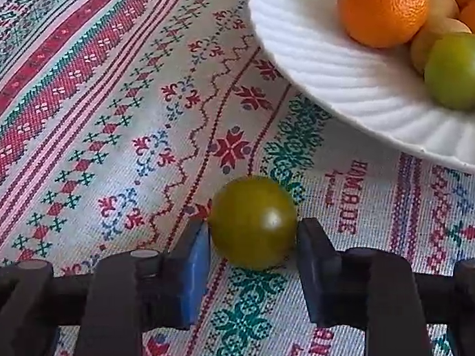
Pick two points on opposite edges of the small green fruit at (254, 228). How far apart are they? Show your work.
True span: about 2.7 cm
Opposite edges: (243, 177), (264, 269)
Span in pixels = sqrt((264 - 243)^2 + (269 - 177)^2) = 94 px
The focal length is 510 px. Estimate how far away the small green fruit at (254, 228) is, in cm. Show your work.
Distance from the camera = focal length * true span / span in pixels = 510 * 2.7 / 94 = 14.6 cm
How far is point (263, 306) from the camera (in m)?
0.152
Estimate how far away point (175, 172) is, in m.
0.194
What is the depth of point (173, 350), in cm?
14.5
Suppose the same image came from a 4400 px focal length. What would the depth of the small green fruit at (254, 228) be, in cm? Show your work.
Distance from the camera = focal length * true span / span in pixels = 4400 * 2.7 / 94 = 126.4 cm
